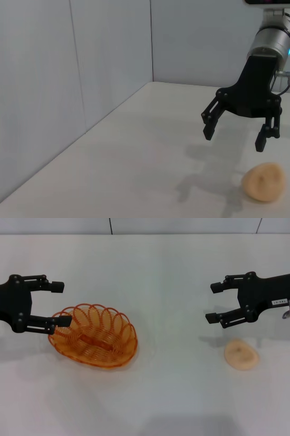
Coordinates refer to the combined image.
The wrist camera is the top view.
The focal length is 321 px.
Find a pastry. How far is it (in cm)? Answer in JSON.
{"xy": [264, 182], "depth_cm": 47.8}
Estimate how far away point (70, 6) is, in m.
0.58
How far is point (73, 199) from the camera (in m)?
0.50
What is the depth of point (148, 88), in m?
0.97
